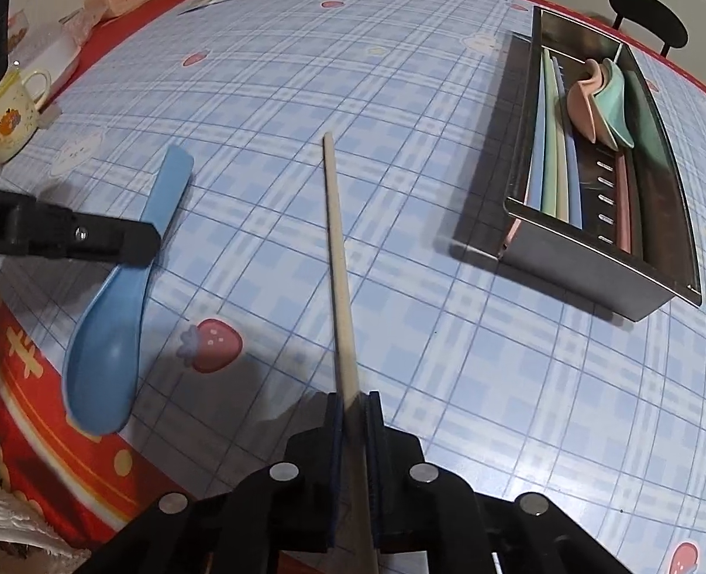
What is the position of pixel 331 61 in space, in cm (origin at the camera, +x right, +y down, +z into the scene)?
(-1.6, -17.4, 23.8)

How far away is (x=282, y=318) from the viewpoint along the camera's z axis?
147 mm

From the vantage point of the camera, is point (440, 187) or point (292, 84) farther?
point (292, 84)

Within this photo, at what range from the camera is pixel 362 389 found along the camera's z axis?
0.432 ft

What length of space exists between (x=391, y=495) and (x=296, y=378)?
71mm

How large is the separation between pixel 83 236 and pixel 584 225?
227 millimetres

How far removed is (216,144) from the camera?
0.202 m

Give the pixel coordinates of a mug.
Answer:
(6, 120)

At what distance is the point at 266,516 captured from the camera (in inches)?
2.44

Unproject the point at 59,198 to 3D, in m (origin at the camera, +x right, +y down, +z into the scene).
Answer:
(-0.226, -0.073, 0.203)

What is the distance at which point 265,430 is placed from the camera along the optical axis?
12.7 cm

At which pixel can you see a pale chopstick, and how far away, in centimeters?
(339,249), 15.8 centimeters

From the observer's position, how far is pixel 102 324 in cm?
12.7

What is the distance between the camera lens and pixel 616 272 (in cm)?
11.3

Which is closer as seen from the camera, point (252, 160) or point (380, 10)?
point (252, 160)

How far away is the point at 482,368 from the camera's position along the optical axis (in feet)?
0.432

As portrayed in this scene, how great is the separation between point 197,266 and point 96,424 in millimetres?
88

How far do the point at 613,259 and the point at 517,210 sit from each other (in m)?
0.041

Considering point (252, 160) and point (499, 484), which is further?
point (252, 160)
